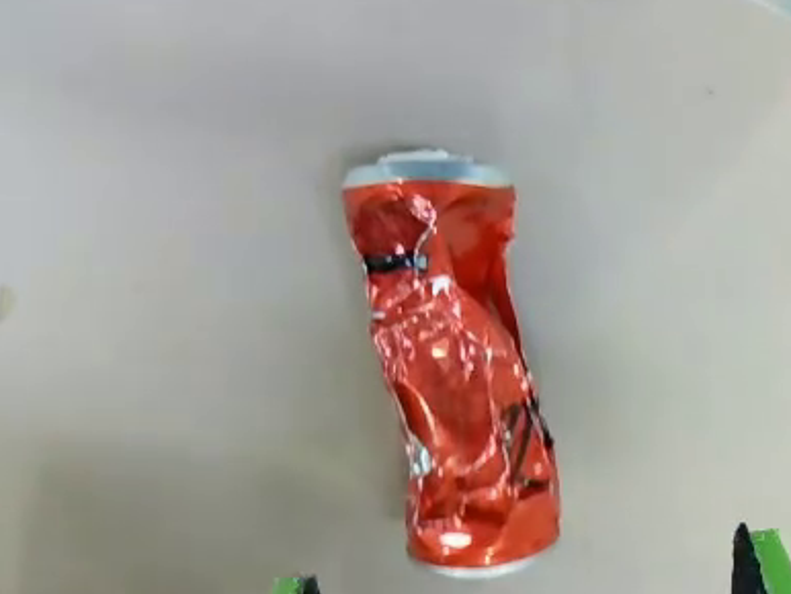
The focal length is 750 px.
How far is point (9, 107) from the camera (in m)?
0.20
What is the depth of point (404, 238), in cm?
20.6
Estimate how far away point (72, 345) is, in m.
0.23
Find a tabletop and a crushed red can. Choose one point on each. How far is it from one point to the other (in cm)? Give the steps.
Tabletop: pixel (74, 181), depth: about 21.5 cm
Crushed red can: pixel (449, 396), depth: about 21.9 cm
Difference in the image plane: about 14.4 cm
Depth difference = 21.9 - 21.5 = 0.4 cm
Straight-line distance = sqrt(difference in the image plane^2 + depth difference^2) = sqrt(14.4^2 + 0.4^2) = 14.4 cm
